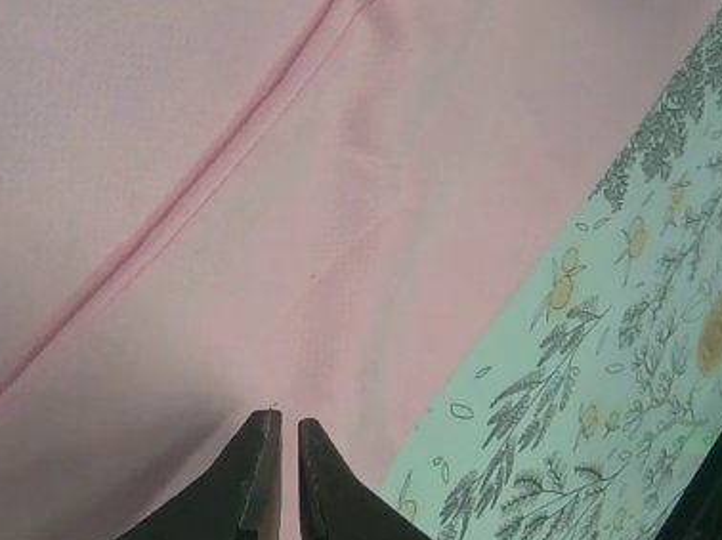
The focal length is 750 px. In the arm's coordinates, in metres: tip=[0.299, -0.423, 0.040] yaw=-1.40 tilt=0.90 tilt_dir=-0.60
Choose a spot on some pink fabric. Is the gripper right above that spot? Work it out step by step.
Pink fabric: pixel (62, 199)
Spot straight below the gripper: (224, 403)
Offset right in the image: about -0.035 m
Offset up in the image: about 0.046 m
Image right, in the arm's axes = (cos(yaw), sin(yaw)) = (cos(-1.40), sin(-1.40)) = (0.170, -0.985)
Image up, in the arm's axes = (-sin(yaw), cos(yaw)) = (0.985, 0.170)
Move = offset right * image right + offset up * image up = -0.035 * (0.170, -0.985) + 0.046 * (0.985, 0.170) = (0.039, 0.042) m
Target = tip + move = (0.299, -0.423) + (0.039, 0.042) = (0.338, -0.381) m
Length of the move = sqrt(0.039^2 + 0.042^2) = 0.057 m
Lined up (within 0.02 m)? 0.057 >= 0.02, so no
